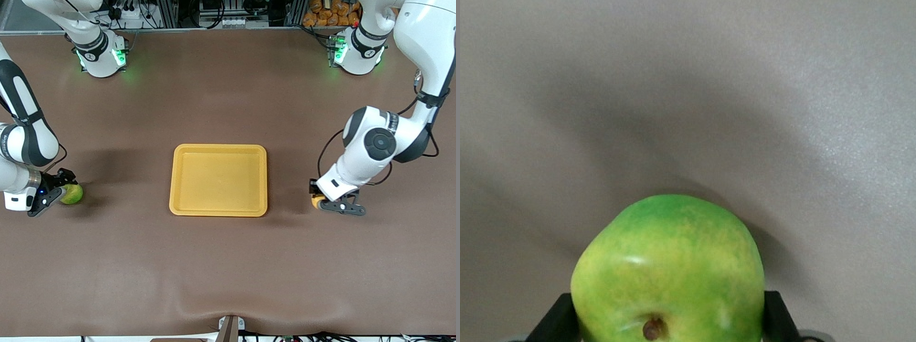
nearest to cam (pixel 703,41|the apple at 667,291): apple at 667,291
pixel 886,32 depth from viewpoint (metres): 0.151
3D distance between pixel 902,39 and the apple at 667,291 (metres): 0.143
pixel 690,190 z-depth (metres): 0.178
